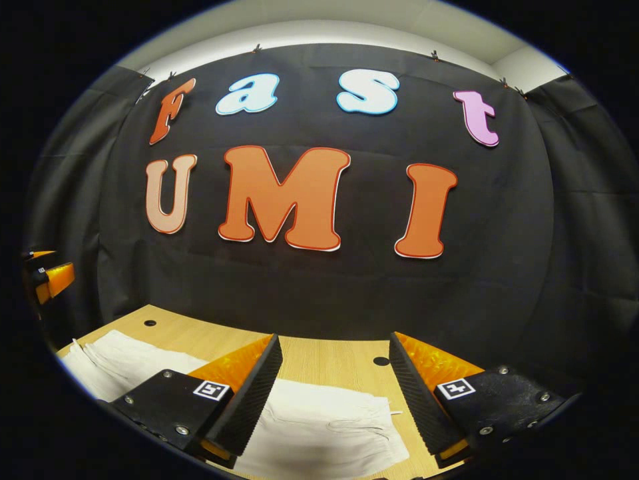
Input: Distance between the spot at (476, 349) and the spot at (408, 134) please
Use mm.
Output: 789 millimeters
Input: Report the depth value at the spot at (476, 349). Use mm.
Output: 507 millimeters
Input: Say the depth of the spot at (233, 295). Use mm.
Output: 613 millimeters
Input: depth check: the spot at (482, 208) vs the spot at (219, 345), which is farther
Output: the spot at (219, 345)
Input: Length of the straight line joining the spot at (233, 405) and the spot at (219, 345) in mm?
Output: 690 millimeters
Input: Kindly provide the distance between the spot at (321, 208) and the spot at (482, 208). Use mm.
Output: 445 millimeters
